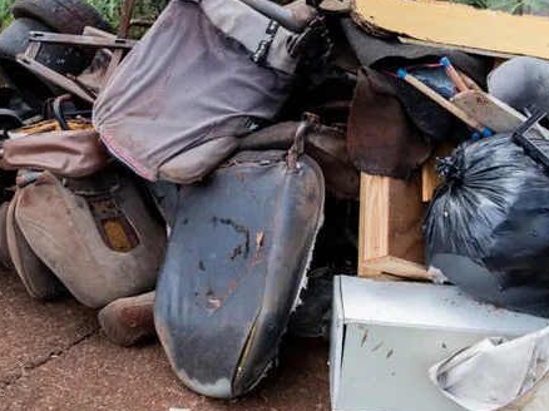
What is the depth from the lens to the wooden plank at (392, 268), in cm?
206.4
